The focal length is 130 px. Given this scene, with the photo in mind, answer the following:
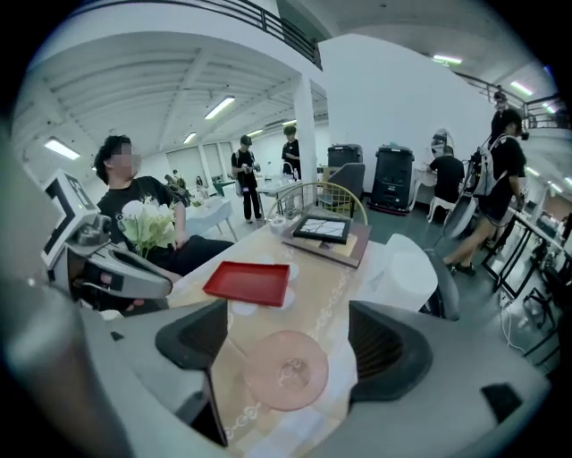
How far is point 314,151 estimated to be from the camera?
2156mm

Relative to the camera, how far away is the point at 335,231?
1.208 ft

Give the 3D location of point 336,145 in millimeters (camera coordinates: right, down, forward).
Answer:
(848, -1479, 1966)

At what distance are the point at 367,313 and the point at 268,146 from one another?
5864mm

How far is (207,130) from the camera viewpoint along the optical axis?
3.659 metres

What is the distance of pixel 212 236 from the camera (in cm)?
230.5

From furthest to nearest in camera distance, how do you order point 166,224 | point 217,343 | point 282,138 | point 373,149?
point 282,138 > point 373,149 > point 166,224 > point 217,343

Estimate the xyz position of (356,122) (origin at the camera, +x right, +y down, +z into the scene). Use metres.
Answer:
(1.303, -2.068, 1.929)

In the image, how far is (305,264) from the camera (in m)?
0.338

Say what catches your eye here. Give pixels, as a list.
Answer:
- cup (286, 370)

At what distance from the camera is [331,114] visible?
2111 millimetres

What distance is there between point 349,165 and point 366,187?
1.651m

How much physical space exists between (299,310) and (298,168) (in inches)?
99.82

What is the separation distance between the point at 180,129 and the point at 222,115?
1278mm

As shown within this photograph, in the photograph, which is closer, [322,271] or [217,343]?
[217,343]

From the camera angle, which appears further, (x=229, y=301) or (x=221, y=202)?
(x=221, y=202)

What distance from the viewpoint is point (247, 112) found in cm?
299.5

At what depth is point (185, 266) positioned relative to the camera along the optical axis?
0.559 metres
